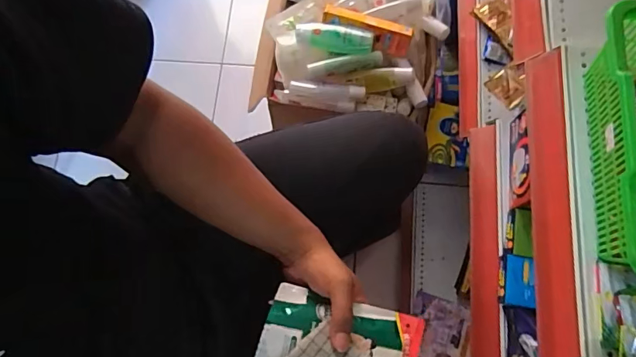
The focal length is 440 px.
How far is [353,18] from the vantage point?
795 mm

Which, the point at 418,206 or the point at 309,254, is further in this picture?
the point at 418,206

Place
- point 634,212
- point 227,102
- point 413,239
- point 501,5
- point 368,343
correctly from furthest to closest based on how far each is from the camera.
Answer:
1. point 227,102
2. point 413,239
3. point 501,5
4. point 368,343
5. point 634,212

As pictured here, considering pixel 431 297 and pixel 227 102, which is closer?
pixel 431 297

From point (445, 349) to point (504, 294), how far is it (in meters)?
0.40

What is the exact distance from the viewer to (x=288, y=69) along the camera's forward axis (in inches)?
31.86

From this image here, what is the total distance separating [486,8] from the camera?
0.76 meters

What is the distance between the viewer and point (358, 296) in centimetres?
50.2

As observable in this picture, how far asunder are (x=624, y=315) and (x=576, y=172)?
14.2 centimetres

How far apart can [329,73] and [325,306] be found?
1.469 feet

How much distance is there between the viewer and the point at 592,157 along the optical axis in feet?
1.36

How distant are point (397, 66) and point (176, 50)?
116.6cm

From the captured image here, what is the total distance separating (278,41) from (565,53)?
1.582 ft

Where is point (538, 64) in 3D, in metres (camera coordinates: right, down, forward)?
(0.239, -0.124, 0.479)

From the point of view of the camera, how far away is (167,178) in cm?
45.8

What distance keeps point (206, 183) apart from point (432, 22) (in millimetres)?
569

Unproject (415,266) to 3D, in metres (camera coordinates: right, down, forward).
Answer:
(0.215, 0.195, 0.973)

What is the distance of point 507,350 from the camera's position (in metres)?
0.55

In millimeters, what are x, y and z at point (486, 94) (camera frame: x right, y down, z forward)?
(283, -141, 744)

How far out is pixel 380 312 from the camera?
1.629ft

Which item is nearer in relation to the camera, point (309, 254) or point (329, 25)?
point (309, 254)

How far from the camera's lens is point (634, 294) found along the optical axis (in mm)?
370

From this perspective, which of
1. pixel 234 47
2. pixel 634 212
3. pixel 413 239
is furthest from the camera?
pixel 234 47
